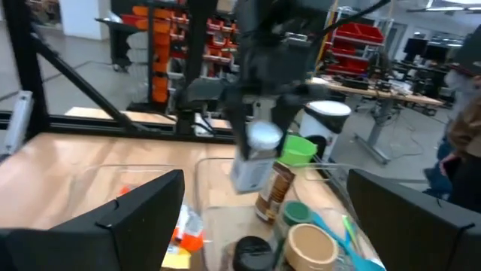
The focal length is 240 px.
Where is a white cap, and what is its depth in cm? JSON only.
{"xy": [264, 132], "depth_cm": 30.1}
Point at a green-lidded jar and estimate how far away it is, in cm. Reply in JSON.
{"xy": [296, 214], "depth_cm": 33.5}
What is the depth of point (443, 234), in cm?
6.1
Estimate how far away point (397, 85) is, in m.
2.635
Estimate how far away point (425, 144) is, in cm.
335.9
